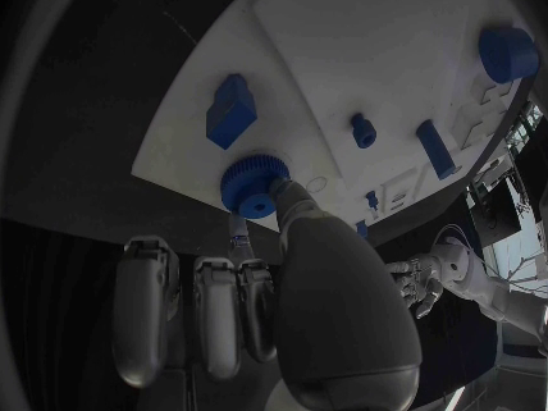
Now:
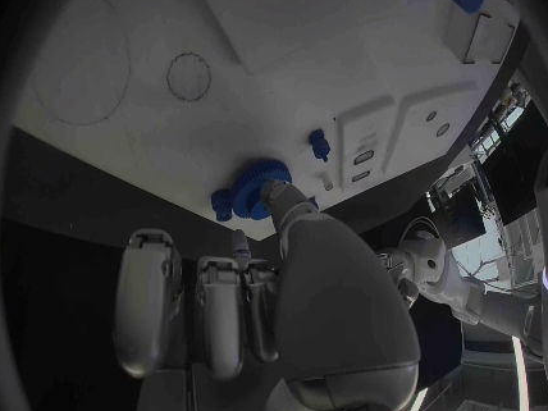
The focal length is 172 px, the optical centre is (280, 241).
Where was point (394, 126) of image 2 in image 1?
[419, 177]
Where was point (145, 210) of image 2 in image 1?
[258, 237]
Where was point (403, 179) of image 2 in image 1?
[431, 197]
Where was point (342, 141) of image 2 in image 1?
[385, 195]
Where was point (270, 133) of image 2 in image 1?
[346, 197]
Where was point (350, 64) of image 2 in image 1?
[392, 164]
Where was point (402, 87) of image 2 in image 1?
[423, 161]
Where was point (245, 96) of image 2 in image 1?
[338, 187]
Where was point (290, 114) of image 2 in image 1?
[358, 189]
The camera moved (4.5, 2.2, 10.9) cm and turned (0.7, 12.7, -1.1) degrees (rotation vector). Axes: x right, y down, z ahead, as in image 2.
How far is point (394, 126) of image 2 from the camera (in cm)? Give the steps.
In image 1: (419, 177)
Lens distortion: too large to triangulate
Depth by eye ~ 13.6 cm
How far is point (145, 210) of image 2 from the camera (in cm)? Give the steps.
In image 1: (258, 237)
Lens distortion: too large to triangulate
Depth by eye ~ 14.0 cm
